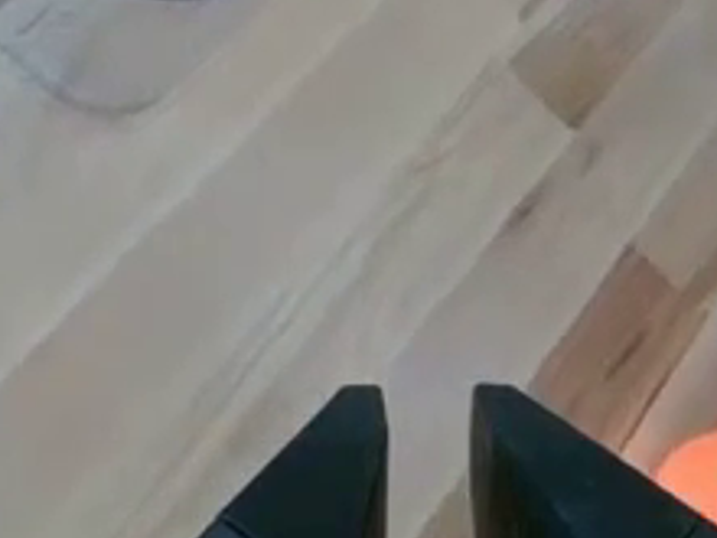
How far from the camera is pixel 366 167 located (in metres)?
0.386

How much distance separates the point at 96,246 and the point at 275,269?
0.200 ft

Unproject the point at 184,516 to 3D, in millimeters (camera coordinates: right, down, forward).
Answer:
(-55, 78, 332)

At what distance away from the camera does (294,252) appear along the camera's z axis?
368mm

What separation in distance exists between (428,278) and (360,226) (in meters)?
0.031

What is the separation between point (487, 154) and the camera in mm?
405

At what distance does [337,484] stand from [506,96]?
0.351m

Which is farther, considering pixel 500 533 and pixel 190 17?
pixel 190 17

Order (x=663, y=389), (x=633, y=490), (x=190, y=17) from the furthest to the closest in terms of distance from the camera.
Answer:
1. (x=663, y=389)
2. (x=190, y=17)
3. (x=633, y=490)

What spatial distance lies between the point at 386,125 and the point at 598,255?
0.320 ft

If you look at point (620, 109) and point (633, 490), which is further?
point (620, 109)

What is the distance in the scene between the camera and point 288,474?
0.082m

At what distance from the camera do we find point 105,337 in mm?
337

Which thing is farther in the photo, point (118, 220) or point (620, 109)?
point (620, 109)

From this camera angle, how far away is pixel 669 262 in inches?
16.65

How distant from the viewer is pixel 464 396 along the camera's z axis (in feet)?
1.235

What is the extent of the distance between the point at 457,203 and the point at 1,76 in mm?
168

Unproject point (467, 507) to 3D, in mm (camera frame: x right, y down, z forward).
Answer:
(37, 82, 366)

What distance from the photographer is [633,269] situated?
41.6 centimetres

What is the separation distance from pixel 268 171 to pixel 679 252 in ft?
0.563

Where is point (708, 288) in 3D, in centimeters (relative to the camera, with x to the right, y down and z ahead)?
(14.1, 0.8, 42.6)

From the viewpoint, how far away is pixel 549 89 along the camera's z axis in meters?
0.424

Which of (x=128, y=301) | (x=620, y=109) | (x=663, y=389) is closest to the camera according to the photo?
(x=128, y=301)
